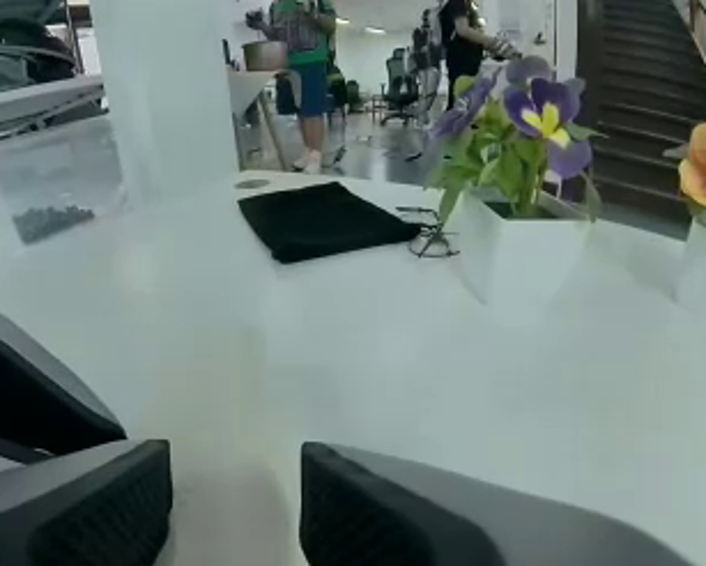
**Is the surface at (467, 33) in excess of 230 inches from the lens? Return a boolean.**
false

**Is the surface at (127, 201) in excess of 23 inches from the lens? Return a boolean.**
true

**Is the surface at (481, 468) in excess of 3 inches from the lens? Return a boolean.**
true

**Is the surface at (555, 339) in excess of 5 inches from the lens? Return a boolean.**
true

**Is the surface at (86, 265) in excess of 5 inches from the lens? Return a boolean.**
true

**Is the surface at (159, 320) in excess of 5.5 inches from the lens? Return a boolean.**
true

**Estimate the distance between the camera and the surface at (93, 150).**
The surface at (93, 150) sits about 32.4 inches away.

